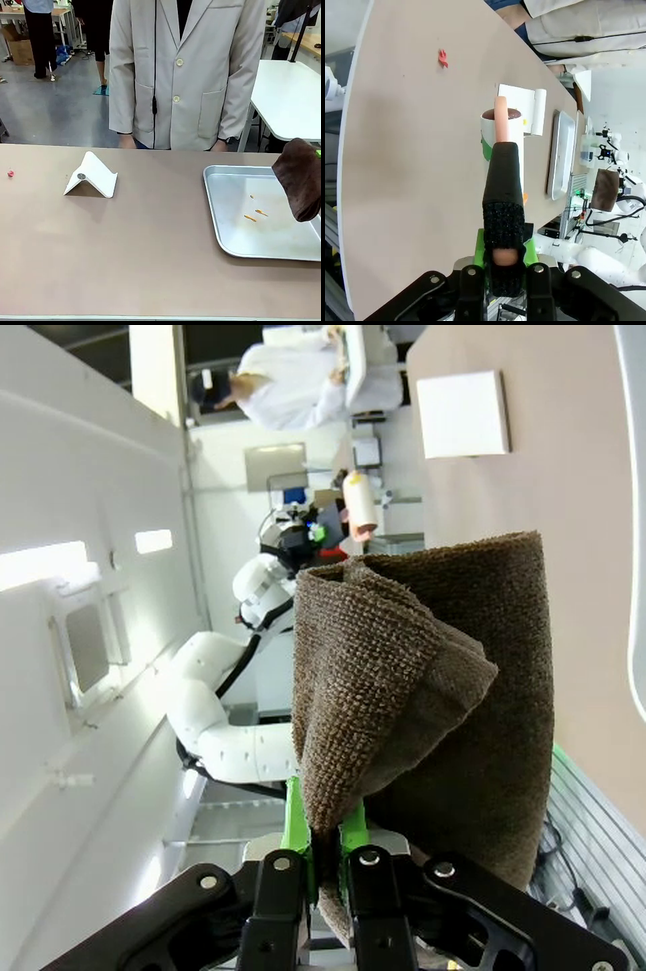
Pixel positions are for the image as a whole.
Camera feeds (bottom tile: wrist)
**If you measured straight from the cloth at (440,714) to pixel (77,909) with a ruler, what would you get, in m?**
They're about 2.93 m apart.

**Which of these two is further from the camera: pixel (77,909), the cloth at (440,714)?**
Probably pixel (77,909).

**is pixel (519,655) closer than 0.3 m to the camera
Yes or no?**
Yes

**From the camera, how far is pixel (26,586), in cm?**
236 cm.

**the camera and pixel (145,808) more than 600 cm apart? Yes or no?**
No

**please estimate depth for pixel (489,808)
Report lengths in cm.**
14 cm or so.

